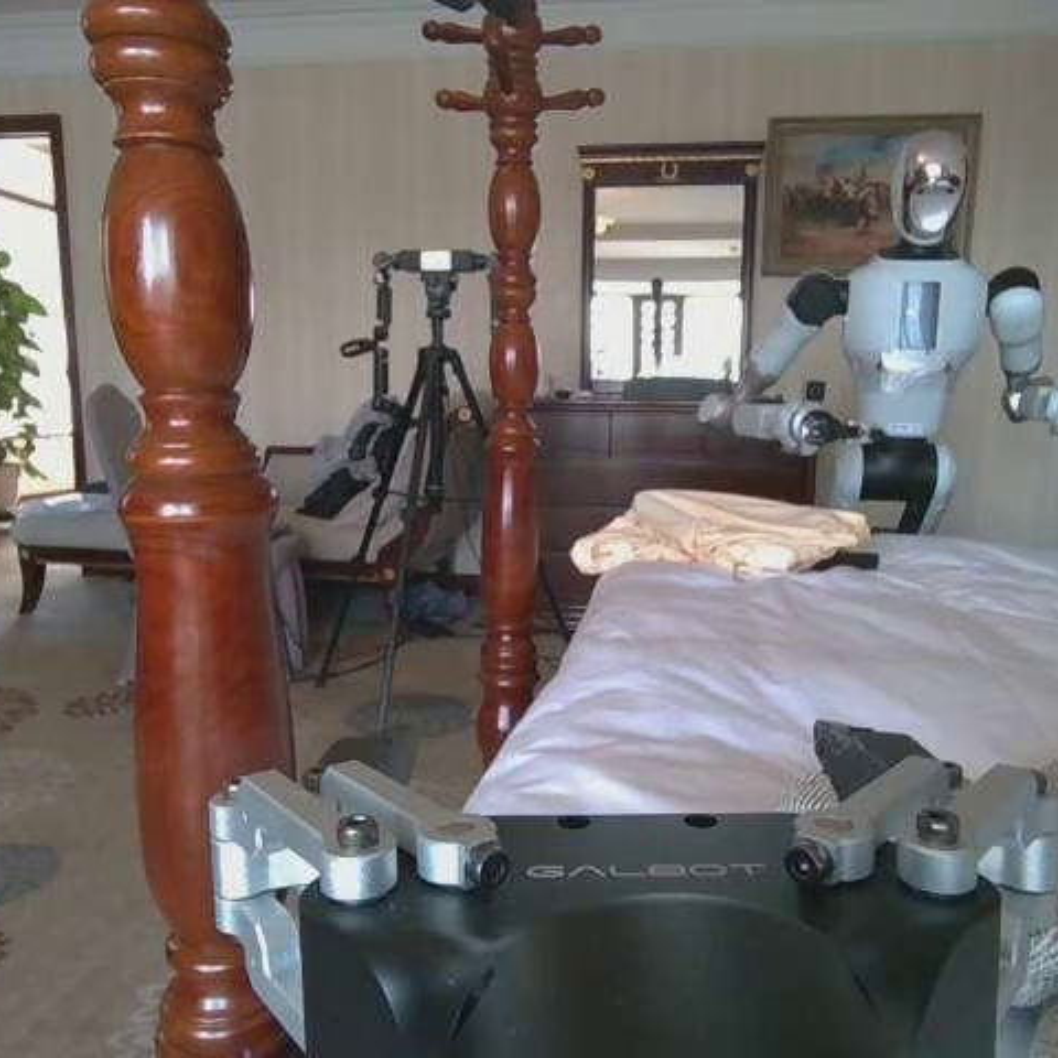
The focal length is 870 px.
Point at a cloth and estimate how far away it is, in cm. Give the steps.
Position in the image: (741, 534)
Edges: (598, 531), (869, 535)
Size in the image = √((869 - 598)² + (535 - 531)²) = 271 px
Real size ≈ 47.3 cm
Distance from the camera = focal length × real size / size in the image = 870 × 47.3 / 271 = 151.8 cm
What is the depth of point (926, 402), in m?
1.878
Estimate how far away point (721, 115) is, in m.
3.505
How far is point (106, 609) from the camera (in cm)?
351.1
